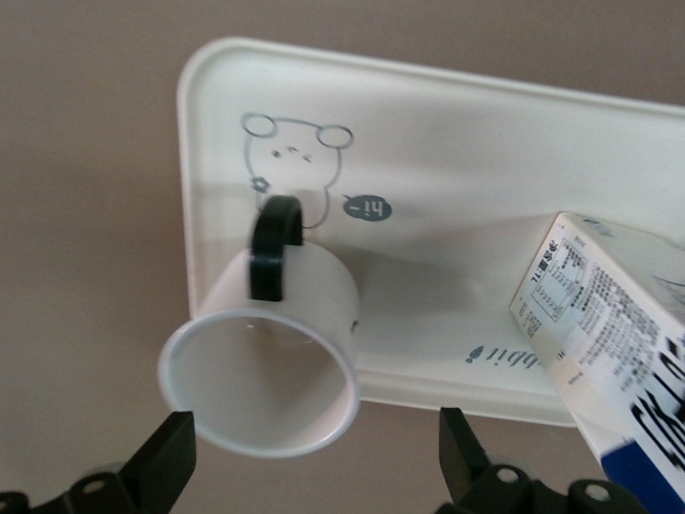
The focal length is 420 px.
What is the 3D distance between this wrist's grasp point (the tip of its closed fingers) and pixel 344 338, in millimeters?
40

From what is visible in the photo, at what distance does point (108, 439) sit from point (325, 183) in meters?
0.30

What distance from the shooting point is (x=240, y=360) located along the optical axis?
0.25 metres

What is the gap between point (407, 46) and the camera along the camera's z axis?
0.20 metres

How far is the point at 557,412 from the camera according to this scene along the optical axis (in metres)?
0.30

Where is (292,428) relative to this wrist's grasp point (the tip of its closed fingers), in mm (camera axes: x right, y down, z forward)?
(-19, 30, 64)

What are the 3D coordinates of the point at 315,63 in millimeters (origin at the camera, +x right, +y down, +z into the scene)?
(-15, -99, 206)

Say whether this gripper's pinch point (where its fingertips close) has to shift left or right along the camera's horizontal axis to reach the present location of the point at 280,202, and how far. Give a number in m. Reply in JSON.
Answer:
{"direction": "left", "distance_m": 0.020}

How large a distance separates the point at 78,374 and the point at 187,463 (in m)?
0.23

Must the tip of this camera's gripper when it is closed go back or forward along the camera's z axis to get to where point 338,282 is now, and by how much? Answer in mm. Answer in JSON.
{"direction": "forward", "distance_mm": 69}

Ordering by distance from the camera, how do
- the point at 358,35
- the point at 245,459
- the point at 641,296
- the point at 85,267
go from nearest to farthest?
1. the point at 641,296
2. the point at 358,35
3. the point at 85,267
4. the point at 245,459

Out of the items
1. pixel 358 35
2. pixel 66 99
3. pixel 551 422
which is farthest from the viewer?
pixel 551 422

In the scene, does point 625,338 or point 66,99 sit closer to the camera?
point 625,338

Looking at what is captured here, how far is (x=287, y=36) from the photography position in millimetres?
203

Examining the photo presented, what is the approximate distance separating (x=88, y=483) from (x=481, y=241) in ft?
0.71

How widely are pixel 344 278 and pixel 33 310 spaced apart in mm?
228

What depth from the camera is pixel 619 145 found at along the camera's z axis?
0.710 ft

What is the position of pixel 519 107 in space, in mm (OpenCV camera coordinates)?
(89, -79, 210)

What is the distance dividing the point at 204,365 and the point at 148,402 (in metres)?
0.15

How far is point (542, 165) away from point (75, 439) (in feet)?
1.38

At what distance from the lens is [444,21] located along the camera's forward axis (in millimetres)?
196

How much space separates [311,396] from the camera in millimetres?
243

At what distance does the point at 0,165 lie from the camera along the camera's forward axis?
9.55 inches

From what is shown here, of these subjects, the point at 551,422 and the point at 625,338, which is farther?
the point at 551,422

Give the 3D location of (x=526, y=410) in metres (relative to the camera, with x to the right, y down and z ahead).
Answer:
(0.132, 0.109, 0.301)

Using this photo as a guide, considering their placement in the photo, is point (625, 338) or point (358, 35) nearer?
point (625, 338)

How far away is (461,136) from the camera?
0.22m
